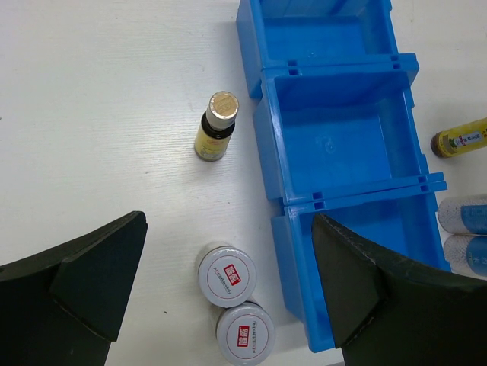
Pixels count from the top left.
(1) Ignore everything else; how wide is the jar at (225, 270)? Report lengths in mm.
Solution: About 61mm
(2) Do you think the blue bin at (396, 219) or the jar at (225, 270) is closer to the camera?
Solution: The jar
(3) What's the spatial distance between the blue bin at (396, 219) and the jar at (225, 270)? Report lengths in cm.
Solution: About 29.5cm
